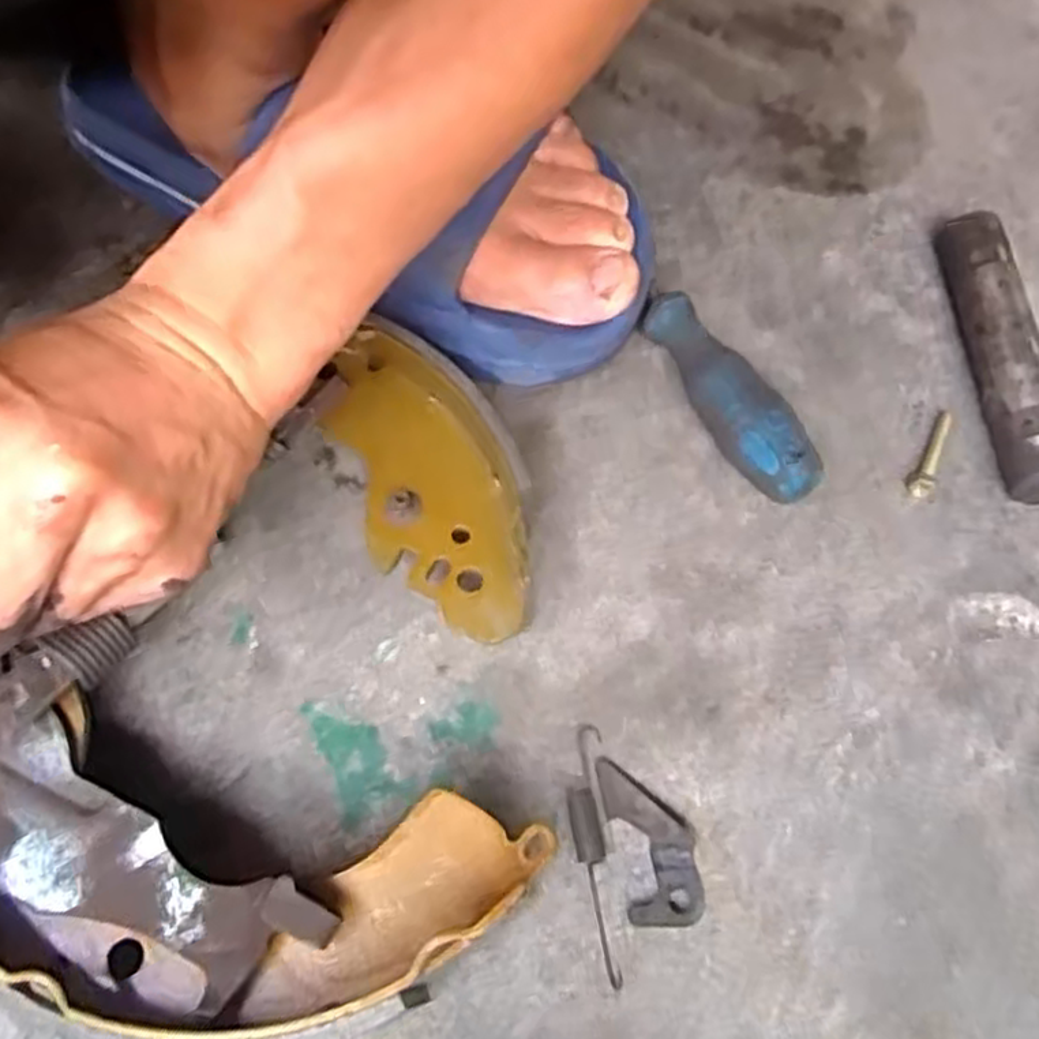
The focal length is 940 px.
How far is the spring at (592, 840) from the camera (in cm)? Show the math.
Endpoints: (586, 722), (610, 985)
Actual size ≈ 8.2 cm
Size in pixels = √((610 − 586)² + (985 − 722)²) = 264 px
Distance from the camera = focal length × actual size / size in pixels = 940 × 8.2 / 264 = 29.2 cm
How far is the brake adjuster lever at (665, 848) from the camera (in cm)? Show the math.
Endpoints: (606, 757), (645, 927)
Actual size ≈ 5.4 cm
Size in pixels = √((645 − 606)² + (927 − 757)²) = 174 px
Distance from the camera = focal length × actual size / size in pixels = 940 × 5.4 / 174 = 29.2 cm
